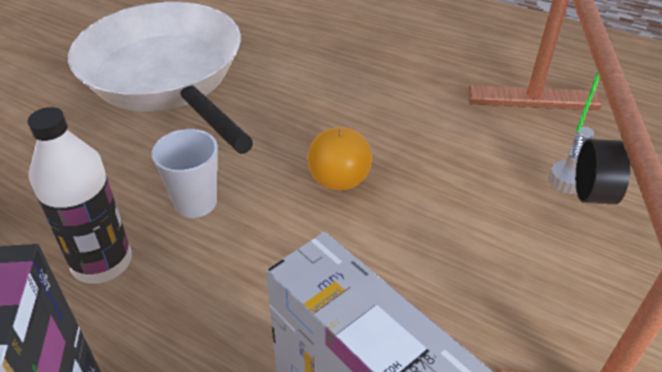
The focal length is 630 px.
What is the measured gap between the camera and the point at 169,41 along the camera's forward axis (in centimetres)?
94.7

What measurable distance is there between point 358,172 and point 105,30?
485mm

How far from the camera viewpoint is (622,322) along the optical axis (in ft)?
1.967

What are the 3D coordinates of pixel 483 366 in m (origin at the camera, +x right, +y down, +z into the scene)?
(0.085, 0.102, 0.362)

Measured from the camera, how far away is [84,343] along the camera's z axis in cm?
50.1

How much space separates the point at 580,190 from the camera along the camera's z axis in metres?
0.559

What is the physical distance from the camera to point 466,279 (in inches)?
24.92

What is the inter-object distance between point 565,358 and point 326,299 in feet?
0.937

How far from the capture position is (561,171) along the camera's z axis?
684 mm

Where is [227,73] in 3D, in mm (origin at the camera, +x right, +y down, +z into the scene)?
(-149, -160, 892)

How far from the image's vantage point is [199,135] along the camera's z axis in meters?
0.675

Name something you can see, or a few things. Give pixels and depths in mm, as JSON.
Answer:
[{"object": "cup", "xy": [193, 182], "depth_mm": 643}, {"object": "bolt", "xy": [566, 168], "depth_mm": 677}, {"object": "bottle", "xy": [77, 199], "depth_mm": 543}, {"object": "cap", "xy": [607, 172], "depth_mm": 513}]

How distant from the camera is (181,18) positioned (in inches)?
37.57
